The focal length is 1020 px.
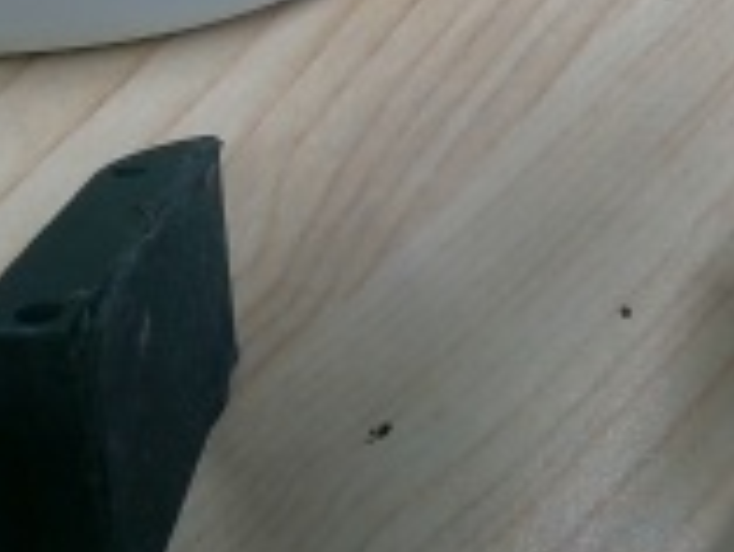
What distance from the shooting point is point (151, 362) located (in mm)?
78

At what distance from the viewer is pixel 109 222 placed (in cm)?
8.1

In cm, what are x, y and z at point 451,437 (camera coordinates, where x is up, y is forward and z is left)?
(-1.6, 10.4, -0.9)

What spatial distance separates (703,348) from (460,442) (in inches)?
1.10

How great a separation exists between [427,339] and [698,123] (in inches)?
1.65

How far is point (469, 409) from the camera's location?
0.105 meters

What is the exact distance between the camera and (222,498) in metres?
0.103

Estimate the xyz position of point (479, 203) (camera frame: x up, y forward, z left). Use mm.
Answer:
(8, 115, -13)

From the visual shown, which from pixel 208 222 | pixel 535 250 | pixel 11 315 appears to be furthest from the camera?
pixel 535 250

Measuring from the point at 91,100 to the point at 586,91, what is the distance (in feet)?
0.195

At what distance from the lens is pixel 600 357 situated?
0.106 metres

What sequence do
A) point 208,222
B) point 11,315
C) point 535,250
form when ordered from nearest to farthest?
point 11,315 < point 208,222 < point 535,250

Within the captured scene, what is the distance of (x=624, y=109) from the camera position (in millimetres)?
119

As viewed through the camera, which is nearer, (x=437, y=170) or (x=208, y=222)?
(x=208, y=222)

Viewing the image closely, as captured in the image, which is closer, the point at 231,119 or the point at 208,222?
the point at 208,222

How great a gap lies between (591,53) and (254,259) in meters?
0.048

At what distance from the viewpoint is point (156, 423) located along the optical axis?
0.080 meters

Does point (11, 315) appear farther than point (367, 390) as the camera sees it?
No

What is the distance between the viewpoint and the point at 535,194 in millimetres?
115

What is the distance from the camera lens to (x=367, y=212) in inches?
4.54

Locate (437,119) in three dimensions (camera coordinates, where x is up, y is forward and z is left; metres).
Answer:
(0.019, 0.120, -0.009)

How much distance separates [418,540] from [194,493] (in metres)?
0.023
